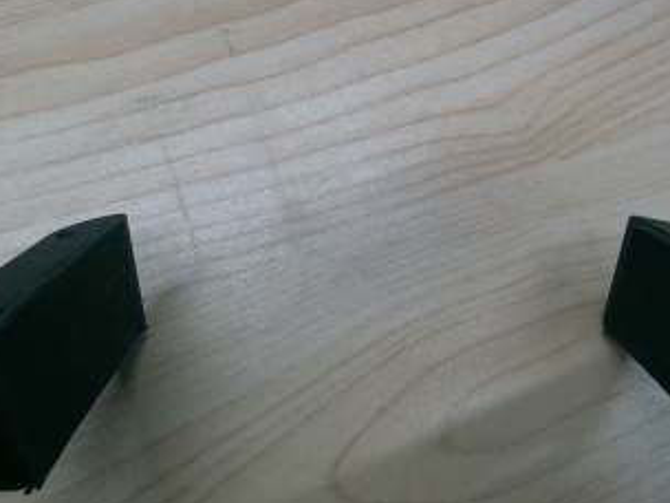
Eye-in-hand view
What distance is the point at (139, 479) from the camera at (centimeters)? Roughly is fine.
Somewhere near 9 centimeters.
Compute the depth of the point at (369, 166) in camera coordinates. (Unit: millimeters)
Roughly 113 millimeters from the viewpoint.
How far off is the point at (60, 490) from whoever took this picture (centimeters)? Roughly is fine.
Close to 9 centimeters.
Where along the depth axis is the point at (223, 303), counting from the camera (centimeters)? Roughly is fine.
That's 10 centimeters.
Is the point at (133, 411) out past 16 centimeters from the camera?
no
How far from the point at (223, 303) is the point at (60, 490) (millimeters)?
That's roughly 45 millimeters.
